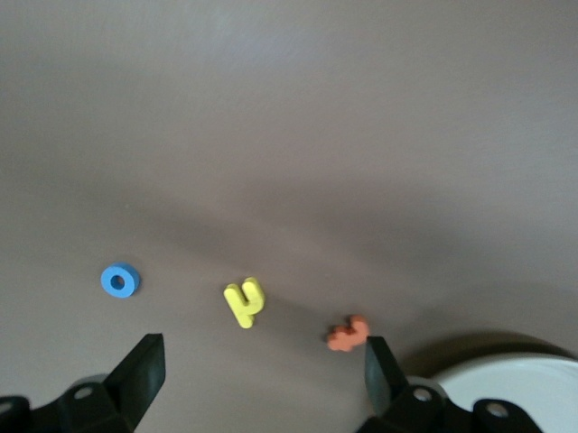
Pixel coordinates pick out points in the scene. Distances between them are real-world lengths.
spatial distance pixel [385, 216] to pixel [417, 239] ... 0.027 m
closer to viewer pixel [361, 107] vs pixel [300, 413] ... pixel [361, 107]
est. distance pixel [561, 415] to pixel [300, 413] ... 0.193 m
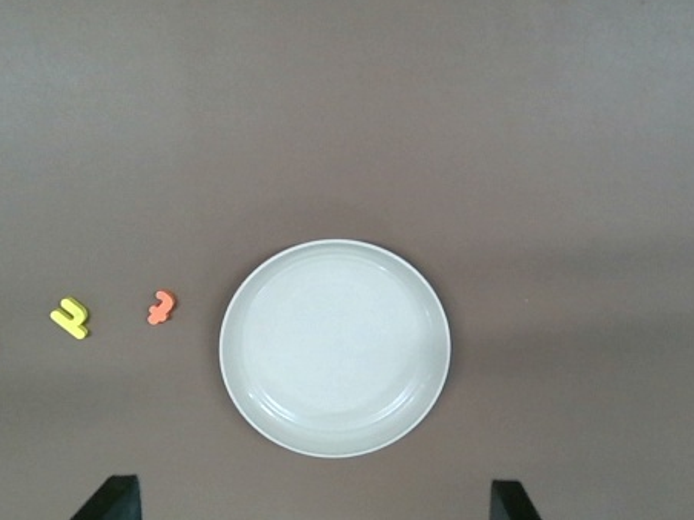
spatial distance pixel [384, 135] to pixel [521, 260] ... 0.163 m
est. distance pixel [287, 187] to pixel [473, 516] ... 0.363 m
